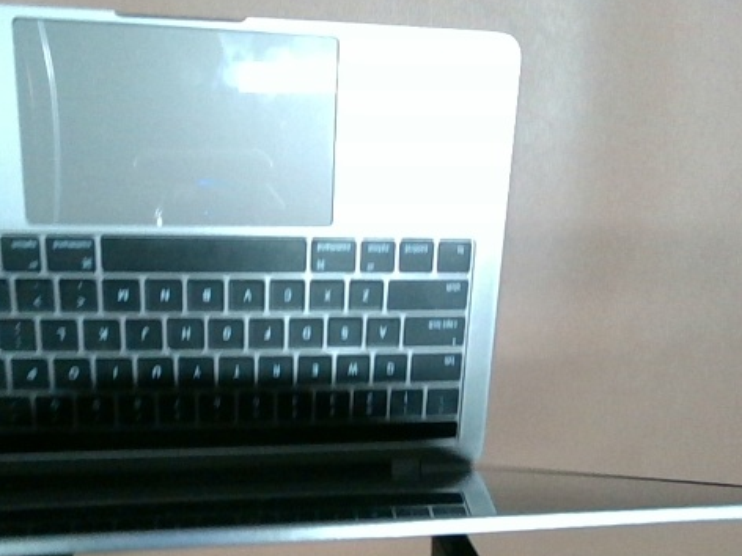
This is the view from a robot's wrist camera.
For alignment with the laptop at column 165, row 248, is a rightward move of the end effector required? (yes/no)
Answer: No
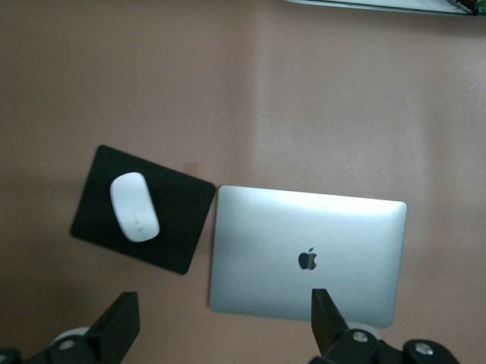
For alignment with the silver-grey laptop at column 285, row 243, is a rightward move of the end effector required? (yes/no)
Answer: Yes
